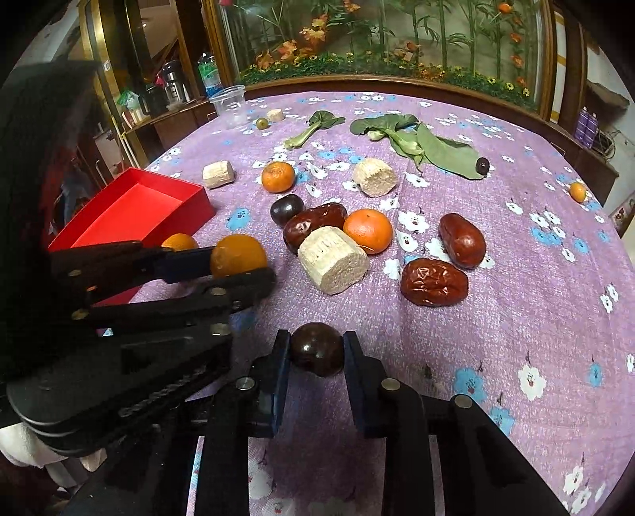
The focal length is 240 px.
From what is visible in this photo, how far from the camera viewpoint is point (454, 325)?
128 millimetres

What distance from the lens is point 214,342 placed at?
0.07 meters

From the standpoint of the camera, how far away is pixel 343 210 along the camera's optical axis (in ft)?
0.56

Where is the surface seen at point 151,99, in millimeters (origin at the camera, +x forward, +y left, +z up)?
(1021, 1073, 1158)

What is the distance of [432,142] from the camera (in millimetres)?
253

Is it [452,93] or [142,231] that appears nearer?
[142,231]

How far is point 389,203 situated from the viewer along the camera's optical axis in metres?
0.20

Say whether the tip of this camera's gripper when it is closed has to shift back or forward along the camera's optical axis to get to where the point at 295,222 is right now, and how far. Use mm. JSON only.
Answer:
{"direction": "forward", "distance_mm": 31}

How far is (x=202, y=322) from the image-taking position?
83 mm

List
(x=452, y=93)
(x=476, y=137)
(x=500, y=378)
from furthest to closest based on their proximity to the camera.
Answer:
(x=452, y=93), (x=476, y=137), (x=500, y=378)

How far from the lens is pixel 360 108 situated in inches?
15.62

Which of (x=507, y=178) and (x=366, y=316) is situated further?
(x=507, y=178)

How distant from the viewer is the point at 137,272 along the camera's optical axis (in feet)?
0.37

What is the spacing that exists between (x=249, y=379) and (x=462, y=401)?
7.4cm

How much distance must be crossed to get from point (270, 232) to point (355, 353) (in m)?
0.13

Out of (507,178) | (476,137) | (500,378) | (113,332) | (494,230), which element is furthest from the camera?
(476,137)

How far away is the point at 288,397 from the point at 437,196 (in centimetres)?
21.0

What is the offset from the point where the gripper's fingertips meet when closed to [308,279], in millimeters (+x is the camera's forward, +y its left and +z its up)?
(33, 5, 33)

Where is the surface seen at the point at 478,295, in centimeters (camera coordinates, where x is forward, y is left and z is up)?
(13.7, -11.1, -1.4)

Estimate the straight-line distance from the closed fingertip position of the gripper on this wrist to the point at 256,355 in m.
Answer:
0.04

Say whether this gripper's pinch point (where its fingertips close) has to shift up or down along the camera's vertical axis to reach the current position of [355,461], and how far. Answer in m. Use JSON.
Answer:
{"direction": "down", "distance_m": 0.053}

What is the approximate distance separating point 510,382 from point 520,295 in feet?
0.23

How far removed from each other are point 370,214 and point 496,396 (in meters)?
0.14

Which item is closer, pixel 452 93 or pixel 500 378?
pixel 500 378

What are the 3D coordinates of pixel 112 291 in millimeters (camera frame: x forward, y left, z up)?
(99, 110, -10)

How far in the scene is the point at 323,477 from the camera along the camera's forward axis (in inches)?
3.39

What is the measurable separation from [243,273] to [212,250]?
0.04 m
